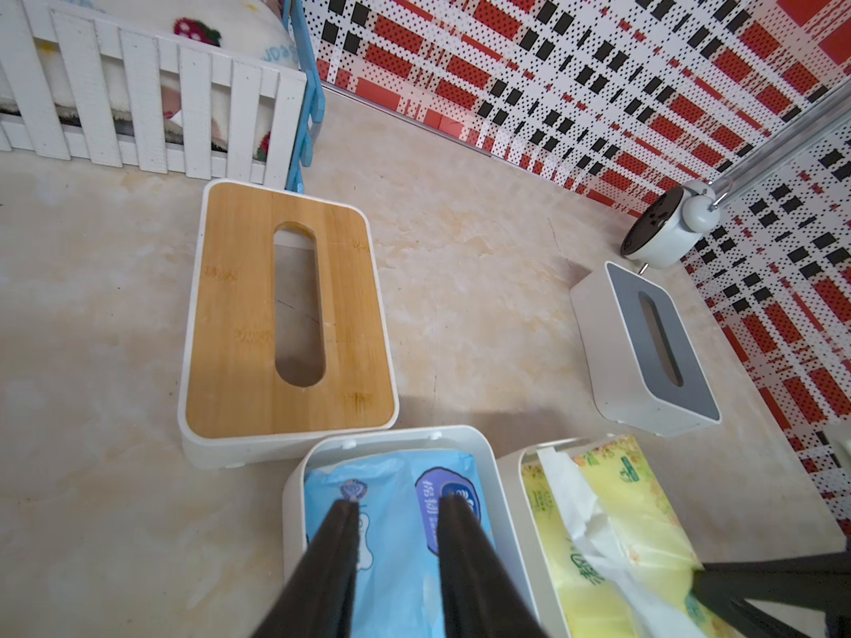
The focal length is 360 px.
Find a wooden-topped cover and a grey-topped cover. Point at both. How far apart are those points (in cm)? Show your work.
Wooden-topped cover: pixel (238, 309), depth ≈ 21.3 cm
Grey-topped cover: pixel (653, 332), depth ≈ 42.0 cm
Gap in the image plane ≈ 39.7 cm
Depth gap = 42.0 - 21.3 = 20.7 cm
Distance = sqrt(gap in the image plane^2 + depth gap^2) = sqrt(39.7^2 + 20.7^2) = 44.8 cm
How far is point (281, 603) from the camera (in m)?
0.062
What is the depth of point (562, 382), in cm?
38.9
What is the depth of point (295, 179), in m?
0.332
